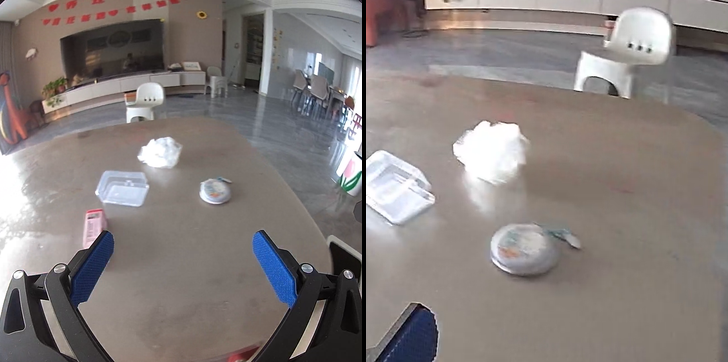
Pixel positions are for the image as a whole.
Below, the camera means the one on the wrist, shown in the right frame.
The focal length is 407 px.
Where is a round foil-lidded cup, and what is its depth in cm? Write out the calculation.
Pixel: (526, 249)
Endpoints: (492, 237), (556, 262)
Apparent size = sqrt((556 - 492)^2 + (262 - 237)^2) = 69 px
Actual size: about 6.0 cm
Distance from the camera = focal length * actual size / apparent size = 407 * 6.0 / 69 = 35.4 cm
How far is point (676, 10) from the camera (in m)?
2.425
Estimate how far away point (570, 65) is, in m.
2.193
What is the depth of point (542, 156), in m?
0.493
